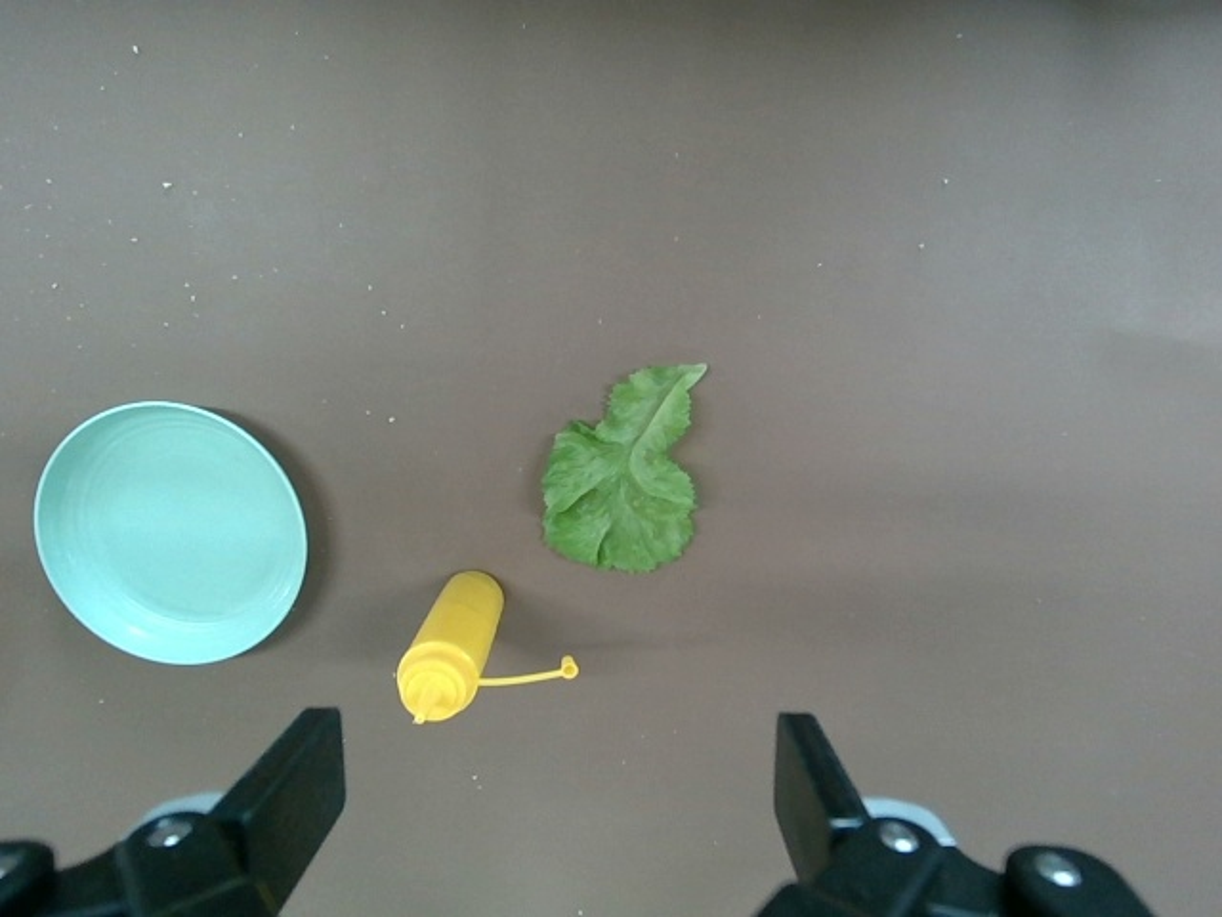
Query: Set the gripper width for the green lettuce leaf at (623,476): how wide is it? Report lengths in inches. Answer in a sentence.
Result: A gripper closing on the green lettuce leaf at (623,476) needs an opening of about 3.9 in.
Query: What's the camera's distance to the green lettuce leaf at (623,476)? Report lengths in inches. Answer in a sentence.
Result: Looking through the camera, the green lettuce leaf at (623,476) is about 21.3 in away.
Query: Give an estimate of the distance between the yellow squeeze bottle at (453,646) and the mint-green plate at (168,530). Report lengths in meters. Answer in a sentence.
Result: In the real scene, the yellow squeeze bottle at (453,646) and the mint-green plate at (168,530) are separated by 0.278 m, point to point.
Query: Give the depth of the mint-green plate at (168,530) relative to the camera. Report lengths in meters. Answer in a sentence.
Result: The distance between the lens and the mint-green plate at (168,530) is 0.555 m.
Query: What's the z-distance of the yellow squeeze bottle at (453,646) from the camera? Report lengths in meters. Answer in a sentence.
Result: Seen from the camera, the yellow squeeze bottle at (453,646) lies at a depth of 0.434 m.
